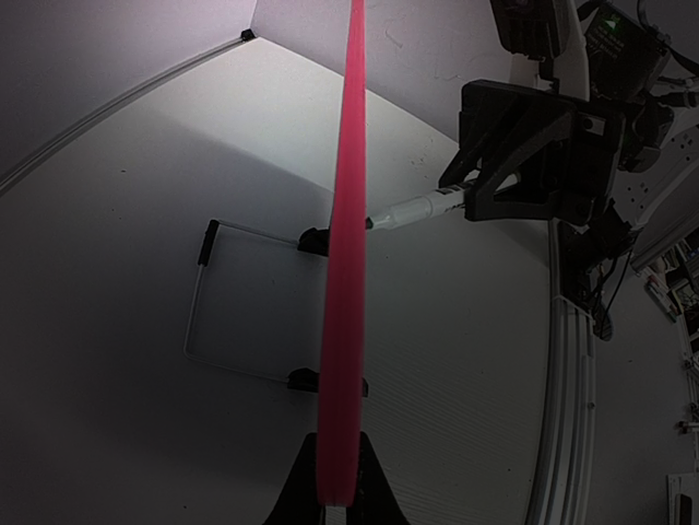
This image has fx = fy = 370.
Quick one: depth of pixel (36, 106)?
around 0.337 metres
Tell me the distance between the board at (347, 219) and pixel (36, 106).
around 0.504 metres
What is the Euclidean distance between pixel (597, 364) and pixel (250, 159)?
around 0.609 metres
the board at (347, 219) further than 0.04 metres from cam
yes
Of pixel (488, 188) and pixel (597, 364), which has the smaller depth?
pixel (488, 188)
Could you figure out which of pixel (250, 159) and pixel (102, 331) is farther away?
pixel (250, 159)
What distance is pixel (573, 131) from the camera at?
around 0.172 metres
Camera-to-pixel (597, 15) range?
around 0.174 metres
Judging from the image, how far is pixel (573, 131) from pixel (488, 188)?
around 0.078 metres
